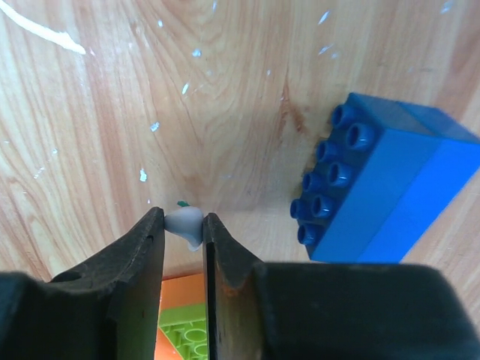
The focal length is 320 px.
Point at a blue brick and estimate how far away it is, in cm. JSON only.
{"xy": [399, 155], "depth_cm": 10.5}
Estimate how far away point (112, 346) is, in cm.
6.4
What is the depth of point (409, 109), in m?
0.121
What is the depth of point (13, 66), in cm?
12.2
